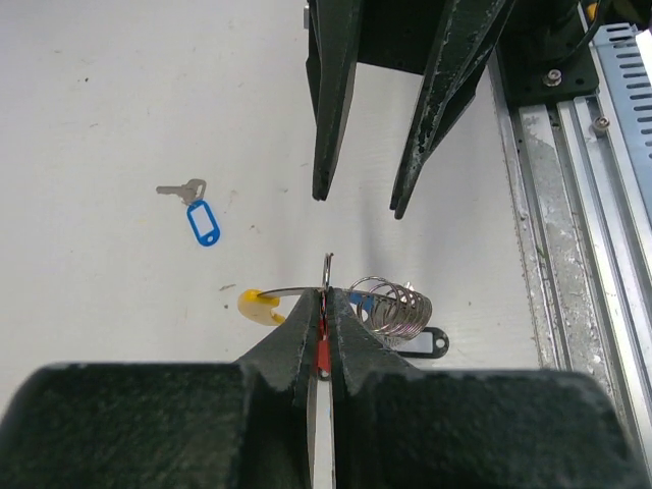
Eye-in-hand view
please estimate depth for the surface at 438,192
No need to be exact.
Around 325 millimeters
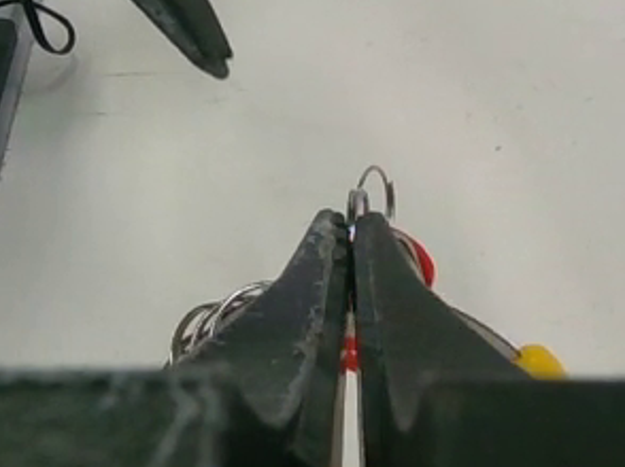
please estimate depth for the surface at 589,272
No need to be exact.
Around 405 millimeters
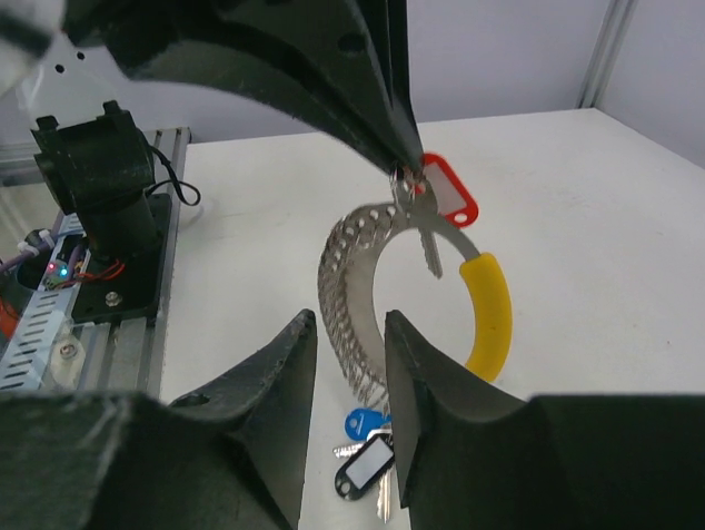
please estimate depth for the surface at 215,154
No need to be exact.
Around 623 millimeters
